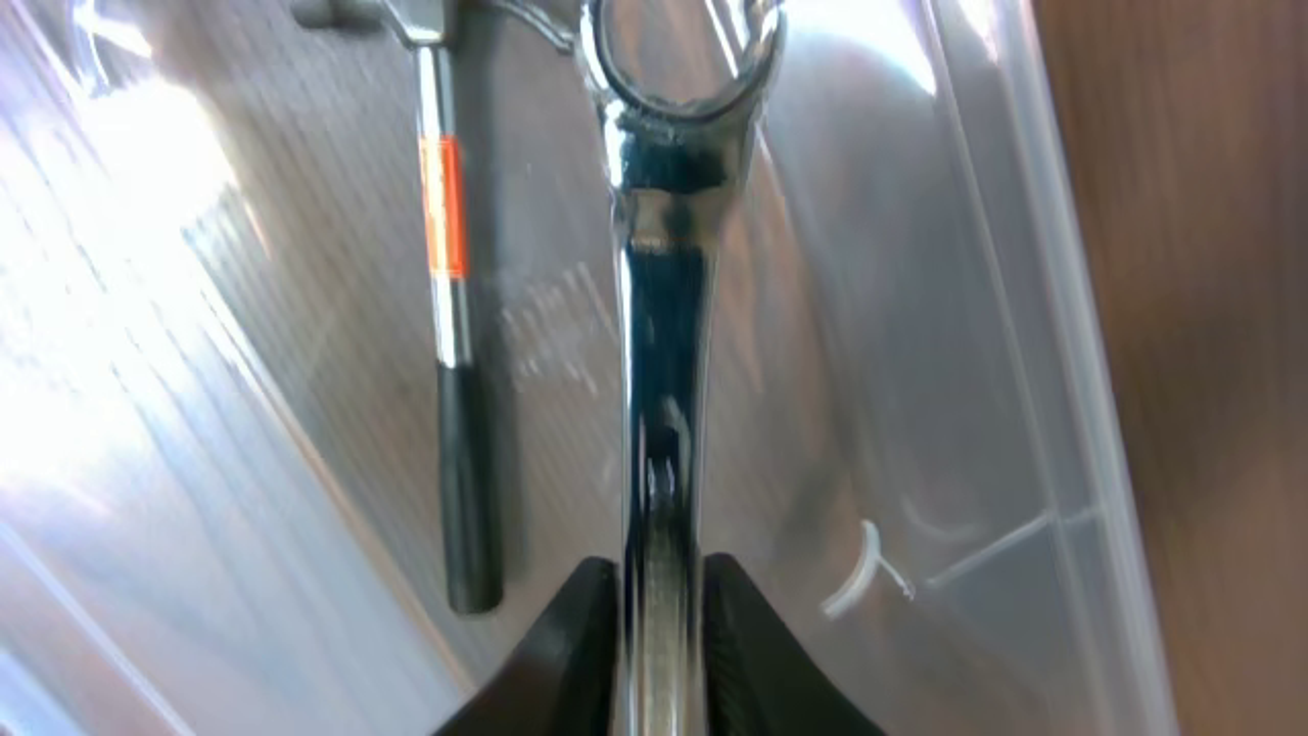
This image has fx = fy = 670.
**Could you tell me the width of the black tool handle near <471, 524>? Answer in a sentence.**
I'd estimate 16 mm.

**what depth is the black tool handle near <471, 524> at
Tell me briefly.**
Roughly 208 mm.

